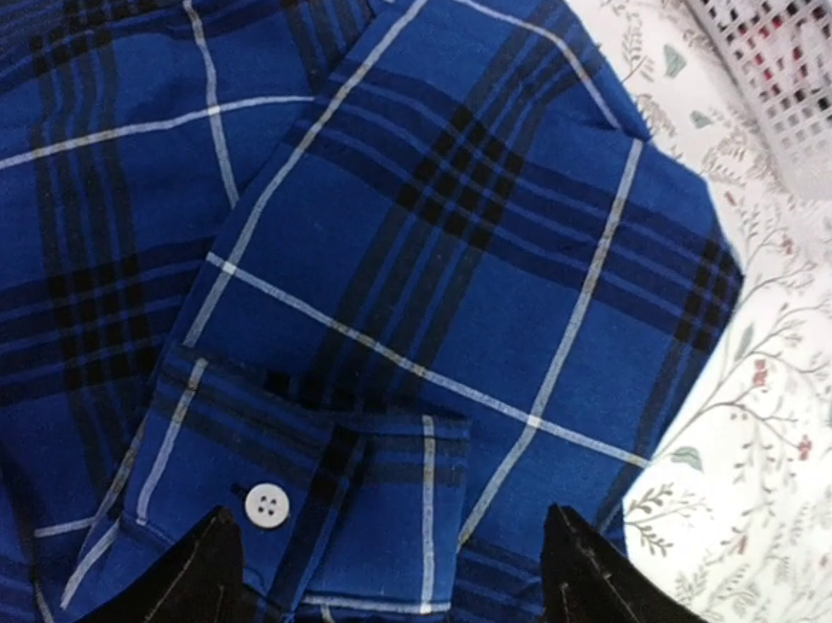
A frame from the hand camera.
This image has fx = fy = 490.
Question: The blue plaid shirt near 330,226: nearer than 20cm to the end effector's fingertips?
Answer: yes

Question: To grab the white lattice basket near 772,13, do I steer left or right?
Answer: right

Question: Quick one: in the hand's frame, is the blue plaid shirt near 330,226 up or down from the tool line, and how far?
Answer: 4.1cm up

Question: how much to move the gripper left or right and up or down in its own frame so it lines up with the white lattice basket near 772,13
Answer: 21.1cm to the right, then 14.7cm up

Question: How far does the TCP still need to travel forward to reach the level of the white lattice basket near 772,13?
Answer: approximately 16.7cm

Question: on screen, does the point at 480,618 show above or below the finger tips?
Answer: below

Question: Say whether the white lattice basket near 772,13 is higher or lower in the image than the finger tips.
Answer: higher

